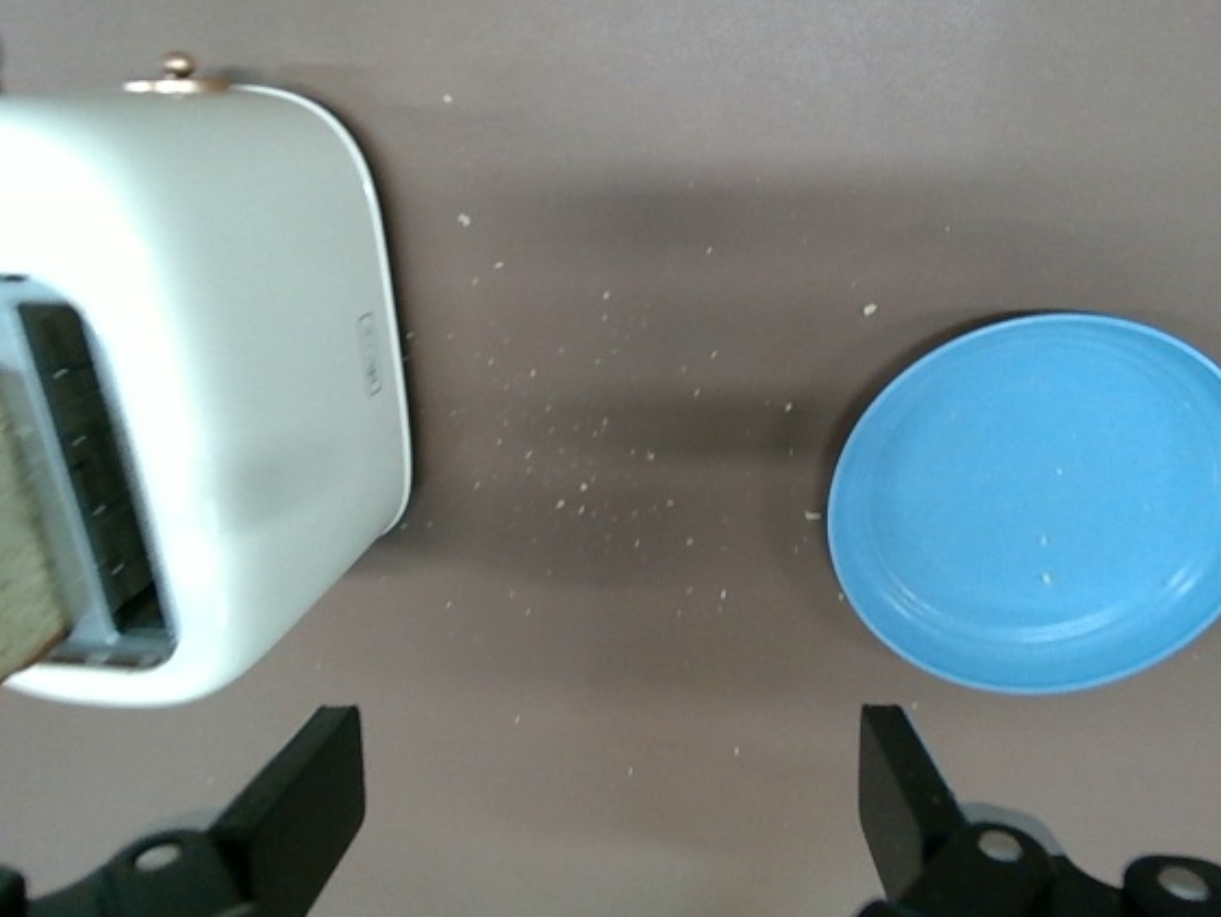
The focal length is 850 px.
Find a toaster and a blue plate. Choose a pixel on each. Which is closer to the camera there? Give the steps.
Toaster: at (179, 298), depth ≈ 27.0 cm
Blue plate: at (1054, 494), depth ≈ 40.4 cm
Compare the depths: 27.0 < 40.4
Answer: toaster
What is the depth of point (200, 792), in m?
0.568
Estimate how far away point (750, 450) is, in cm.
42.6
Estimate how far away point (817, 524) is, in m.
0.435
